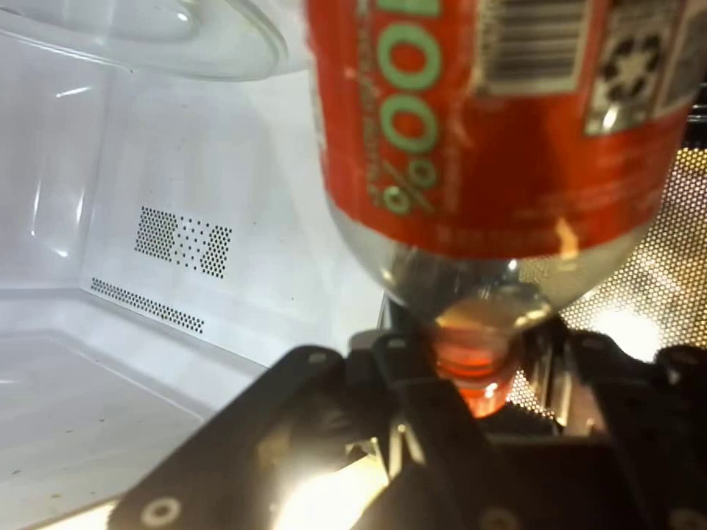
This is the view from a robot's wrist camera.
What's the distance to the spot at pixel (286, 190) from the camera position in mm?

roughly 374 mm

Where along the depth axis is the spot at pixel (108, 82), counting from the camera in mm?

roughly 454 mm

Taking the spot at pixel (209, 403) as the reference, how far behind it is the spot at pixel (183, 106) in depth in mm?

roughly 70 mm

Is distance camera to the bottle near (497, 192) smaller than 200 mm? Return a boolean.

true

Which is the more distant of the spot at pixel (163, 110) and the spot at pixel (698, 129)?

the spot at pixel (163, 110)

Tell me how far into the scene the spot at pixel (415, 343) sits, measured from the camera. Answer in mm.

roughly 128 mm

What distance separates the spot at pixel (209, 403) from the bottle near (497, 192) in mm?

roughly 312 mm

